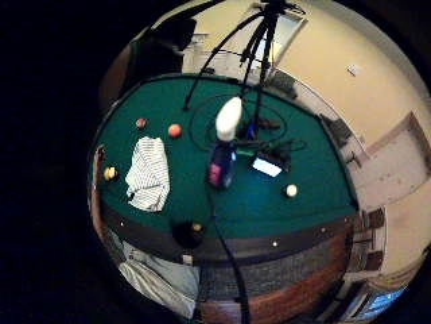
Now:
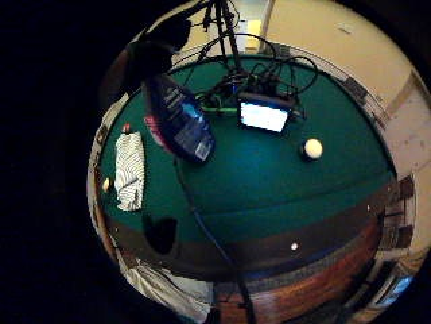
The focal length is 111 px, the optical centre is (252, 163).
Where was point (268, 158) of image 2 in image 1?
[263, 192]
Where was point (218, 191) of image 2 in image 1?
[231, 207]
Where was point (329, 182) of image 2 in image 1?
[297, 211]
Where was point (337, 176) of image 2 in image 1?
[303, 208]
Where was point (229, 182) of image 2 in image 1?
[238, 203]
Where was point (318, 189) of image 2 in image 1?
[289, 215]
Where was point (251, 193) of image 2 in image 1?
[250, 212]
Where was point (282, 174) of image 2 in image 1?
[269, 203]
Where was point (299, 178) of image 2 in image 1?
[279, 207]
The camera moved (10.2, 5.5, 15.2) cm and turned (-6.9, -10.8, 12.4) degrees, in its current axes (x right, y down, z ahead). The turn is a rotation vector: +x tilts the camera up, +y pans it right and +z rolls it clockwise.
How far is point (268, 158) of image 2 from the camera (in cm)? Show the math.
Match in image 1: (263, 192)
Lens distortion: small
With the camera's turn undone = (263, 192) rotated by (6.9, 10.8, -12.4) degrees = (289, 174)
Parallax in x = 289 - 268 = 21 px
Pixels from centre = 289 - 252 = 37 px
Depth = (focal length · move right - pixels from centre · move ahead) / parallax = (111 · 10.2 - 37 · 15.2) / 21 = (1132.2 - 562.4) / 21 = 569.8 / 21 = 27.1 cm
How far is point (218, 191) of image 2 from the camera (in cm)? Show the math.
Match in image 1: (231, 207)
Lens distortion: small
With the camera's turn undone = (231, 207) rotated by (6.9, 10.8, -12.4) degrees = (260, 193)
Parallax in x = 260 - 218 = 42 px
Pixels from centre = 260 - 252 = 8 px
Depth = (focal length · move right - pixels from centre · move ahead) / parallax = (111 · 10.2 - 8 · 15.2) / 42 = (1132.2 - 121.6) / 42 = 1010.6 / 42 = 24.1 cm
